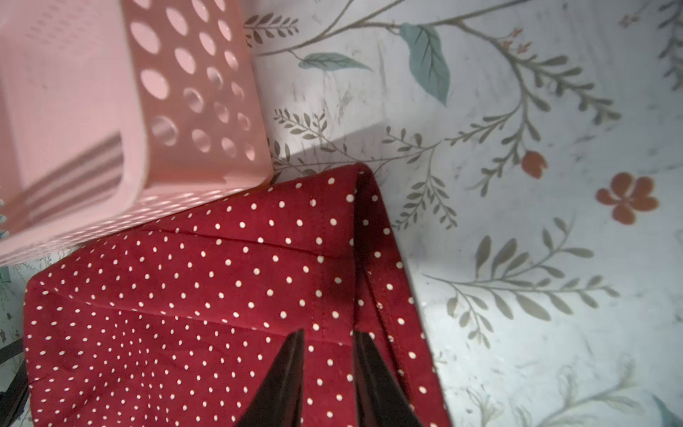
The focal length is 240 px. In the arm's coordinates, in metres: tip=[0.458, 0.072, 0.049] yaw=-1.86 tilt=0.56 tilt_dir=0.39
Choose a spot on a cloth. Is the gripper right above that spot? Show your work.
Cloth: at (250, 248)
Where the gripper would land: (355, 313)
Error right in the image ≈ -0.059 m
Error up in the image ≈ 0.029 m
Image right, in the arm's axes = (cos(yaw), sin(yaw)) = (cos(-1.86), sin(-1.86)) = (-0.285, -0.958)
Image up, in the arm's axes = (-sin(yaw), cos(yaw)) = (0.958, -0.285)
Move = error right * image right + error up * image up = -0.059 * (-0.285, -0.958) + 0.029 * (0.958, -0.285) = (0.045, 0.048) m
Goal = tip + move = (0.458, 0.072) + (0.045, 0.048) = (0.503, 0.120) m
Length of the move = sqrt(0.045^2 + 0.048^2) = 0.066 m
Lined up (within 0.02 m)? 0.066 >= 0.02, so no
